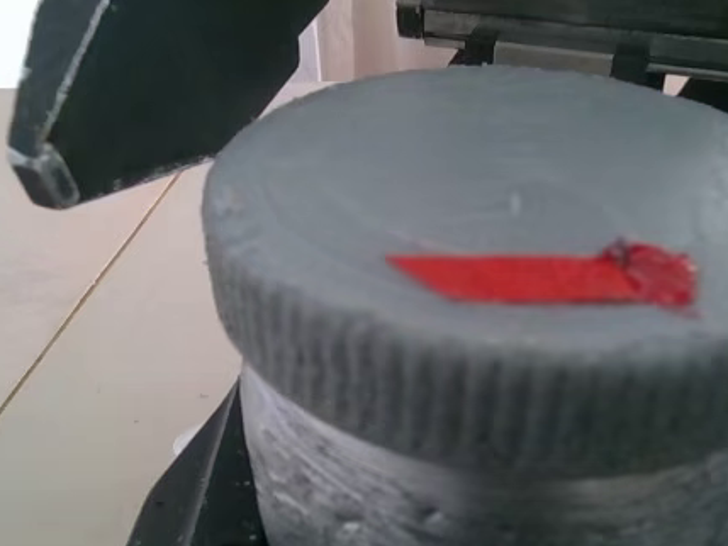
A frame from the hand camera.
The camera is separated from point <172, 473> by 0.067 meters.
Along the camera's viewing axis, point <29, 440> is 0.304 meters out.
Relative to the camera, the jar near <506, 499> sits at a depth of 0.052 meters.
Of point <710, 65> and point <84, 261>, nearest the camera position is point <710, 65>.
